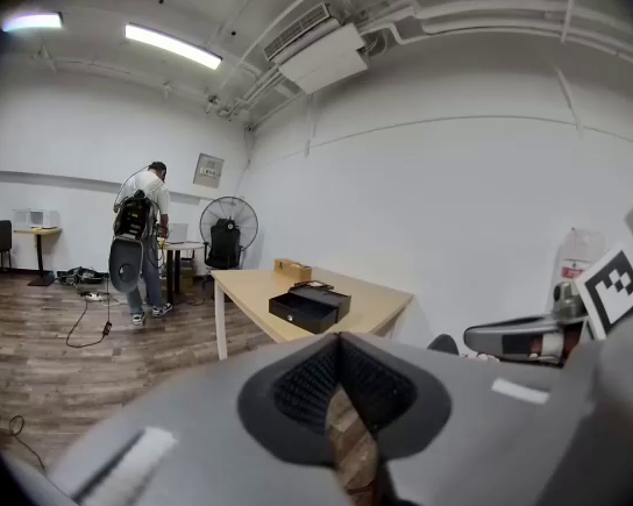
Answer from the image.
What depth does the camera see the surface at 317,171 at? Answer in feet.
6 feet
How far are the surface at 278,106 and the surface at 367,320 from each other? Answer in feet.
10 feet
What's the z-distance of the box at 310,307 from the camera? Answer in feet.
2 feet
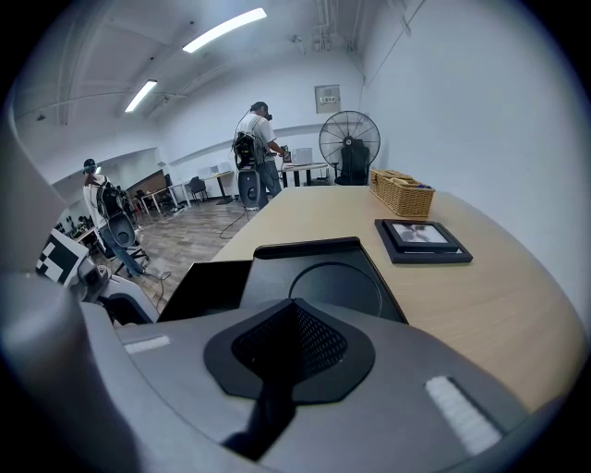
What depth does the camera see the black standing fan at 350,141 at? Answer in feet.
5 feet
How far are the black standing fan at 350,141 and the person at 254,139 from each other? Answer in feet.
4 feet
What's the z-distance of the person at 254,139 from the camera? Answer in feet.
4 feet
